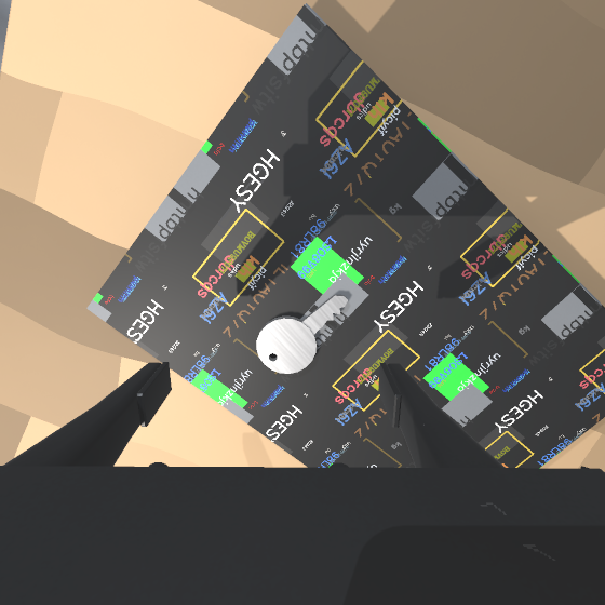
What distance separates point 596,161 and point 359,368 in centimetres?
13.9

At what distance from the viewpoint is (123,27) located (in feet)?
0.484

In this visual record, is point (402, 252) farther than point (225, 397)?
No

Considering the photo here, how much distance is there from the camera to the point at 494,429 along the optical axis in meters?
0.186

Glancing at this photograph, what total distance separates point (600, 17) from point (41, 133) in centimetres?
23.5

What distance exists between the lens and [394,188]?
15.3 centimetres

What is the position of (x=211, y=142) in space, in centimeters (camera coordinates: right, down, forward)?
(-3.7, -6.5, 14.9)

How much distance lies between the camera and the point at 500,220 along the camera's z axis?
157 millimetres

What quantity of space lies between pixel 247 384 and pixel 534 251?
14.4 cm

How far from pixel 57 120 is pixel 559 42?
0.211 meters

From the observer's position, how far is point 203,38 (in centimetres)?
14.8

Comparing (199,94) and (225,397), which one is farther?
(225,397)

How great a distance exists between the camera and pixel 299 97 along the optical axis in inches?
5.66

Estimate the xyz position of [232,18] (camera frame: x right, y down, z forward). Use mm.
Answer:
(-28, -113, 146)

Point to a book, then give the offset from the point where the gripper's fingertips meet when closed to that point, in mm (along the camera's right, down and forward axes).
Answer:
[374, 238], offset (41, -55, 25)

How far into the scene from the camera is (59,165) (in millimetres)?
163

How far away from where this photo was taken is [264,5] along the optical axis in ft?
0.476

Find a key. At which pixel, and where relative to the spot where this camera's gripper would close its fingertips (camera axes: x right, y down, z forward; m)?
(295, 337), offset (0.007, -0.011, 0.035)
